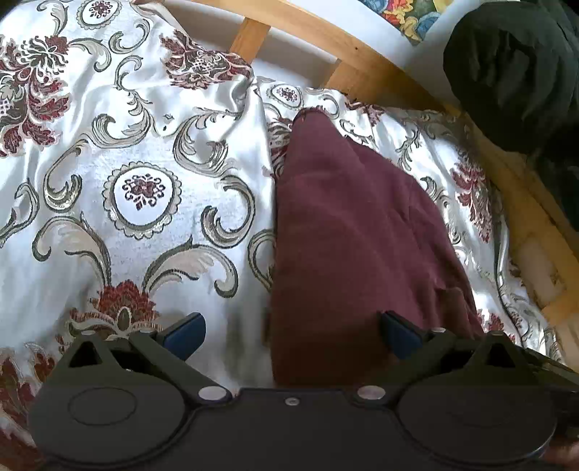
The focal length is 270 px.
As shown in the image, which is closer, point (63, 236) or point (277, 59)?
point (63, 236)

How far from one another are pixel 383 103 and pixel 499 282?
1.382 feet

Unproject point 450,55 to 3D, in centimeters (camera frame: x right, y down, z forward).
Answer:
(24.1, -29.5, 27.9)

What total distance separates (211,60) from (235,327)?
14.89 inches

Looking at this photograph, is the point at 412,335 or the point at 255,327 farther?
the point at 255,327

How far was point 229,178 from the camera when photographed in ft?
0.774

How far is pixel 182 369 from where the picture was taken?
6.9 cm

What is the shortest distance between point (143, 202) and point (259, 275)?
10.8cm

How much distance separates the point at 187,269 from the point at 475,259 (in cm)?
40.0

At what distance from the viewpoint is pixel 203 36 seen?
13.18 inches

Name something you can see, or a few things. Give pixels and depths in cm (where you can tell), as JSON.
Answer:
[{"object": "dark bulky cloth", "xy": [513, 73]}, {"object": "wooden bed rail", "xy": [362, 61], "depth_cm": 41.0}, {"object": "maroon garment", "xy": [362, 236]}, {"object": "flowered bedspread", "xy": [144, 188], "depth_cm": 18.7}]

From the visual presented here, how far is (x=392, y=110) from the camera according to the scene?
1.463 ft

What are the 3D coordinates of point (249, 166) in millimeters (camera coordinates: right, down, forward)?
(-41, -78, 247)

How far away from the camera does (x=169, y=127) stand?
0.244 m

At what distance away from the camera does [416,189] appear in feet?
1.042

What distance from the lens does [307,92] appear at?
0.406 metres

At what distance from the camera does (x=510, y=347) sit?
66 mm

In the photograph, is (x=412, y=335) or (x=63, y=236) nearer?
(x=412, y=335)
